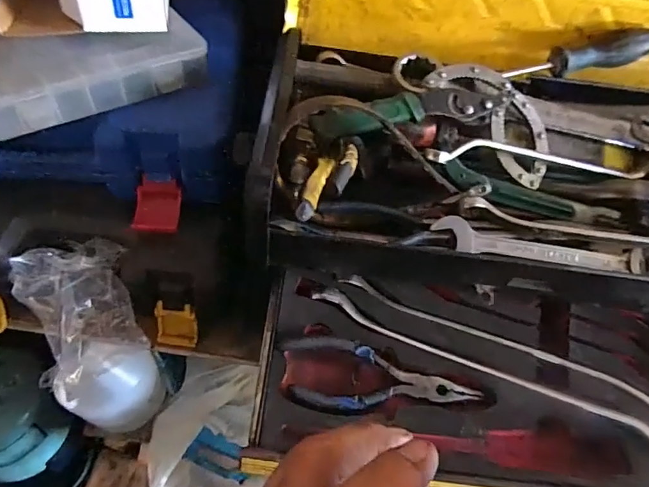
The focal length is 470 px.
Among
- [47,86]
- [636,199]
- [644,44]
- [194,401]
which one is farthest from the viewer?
[194,401]

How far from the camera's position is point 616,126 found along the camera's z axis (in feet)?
1.47

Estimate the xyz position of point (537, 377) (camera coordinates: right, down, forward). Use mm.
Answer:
(168, 106, 378)

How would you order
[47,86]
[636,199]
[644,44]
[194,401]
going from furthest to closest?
[194,401] > [644,44] > [636,199] > [47,86]

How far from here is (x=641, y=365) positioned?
0.39 m

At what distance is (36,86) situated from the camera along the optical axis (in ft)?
1.19

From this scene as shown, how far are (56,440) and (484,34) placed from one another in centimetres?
125.7

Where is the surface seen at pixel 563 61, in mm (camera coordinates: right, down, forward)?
(230, -176, 455)

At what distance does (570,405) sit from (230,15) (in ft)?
1.79

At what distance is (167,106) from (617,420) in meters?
0.46

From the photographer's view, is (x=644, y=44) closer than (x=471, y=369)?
No

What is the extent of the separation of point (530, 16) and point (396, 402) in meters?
0.40

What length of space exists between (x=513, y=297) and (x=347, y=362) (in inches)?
6.00

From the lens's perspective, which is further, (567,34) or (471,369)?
(567,34)

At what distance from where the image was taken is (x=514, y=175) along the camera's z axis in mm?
420

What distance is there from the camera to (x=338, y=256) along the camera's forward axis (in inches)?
15.91

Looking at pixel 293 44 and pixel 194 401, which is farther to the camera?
pixel 194 401

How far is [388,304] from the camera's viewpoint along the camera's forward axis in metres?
0.40

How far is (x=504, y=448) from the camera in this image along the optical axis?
35.3 centimetres

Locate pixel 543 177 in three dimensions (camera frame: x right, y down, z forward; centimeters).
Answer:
(19.7, -6.0, 42.6)

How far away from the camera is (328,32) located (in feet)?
1.62

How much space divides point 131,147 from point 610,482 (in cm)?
46.3

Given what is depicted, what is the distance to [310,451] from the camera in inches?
7.92
